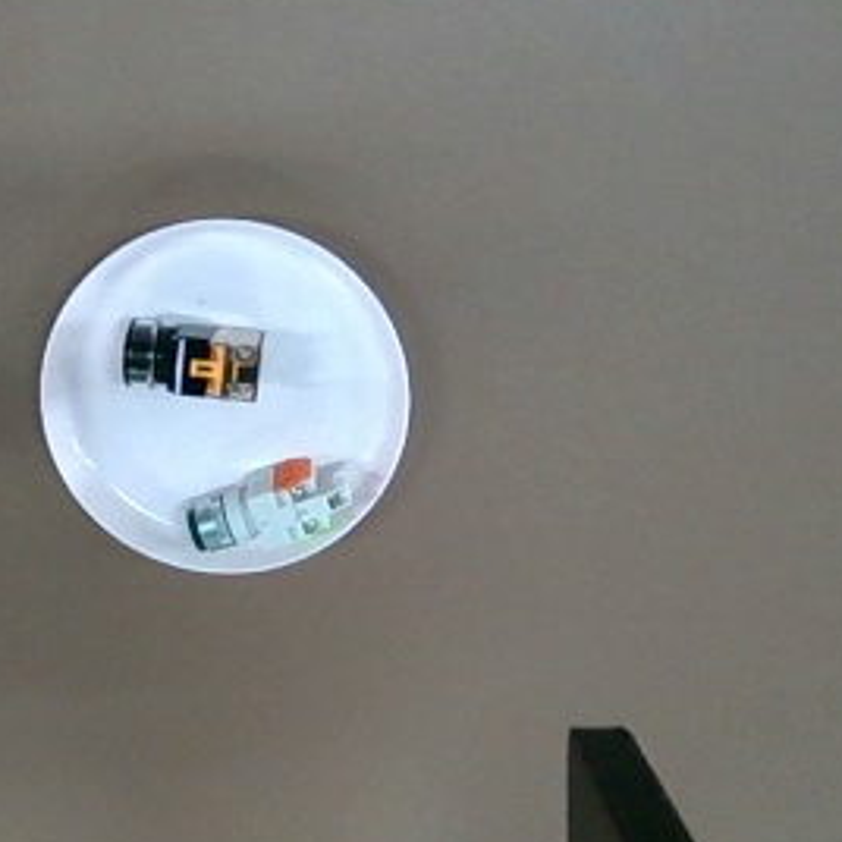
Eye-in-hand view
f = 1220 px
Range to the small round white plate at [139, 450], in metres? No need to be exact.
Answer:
0.62
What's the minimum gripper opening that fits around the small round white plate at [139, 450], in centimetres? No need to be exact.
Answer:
18
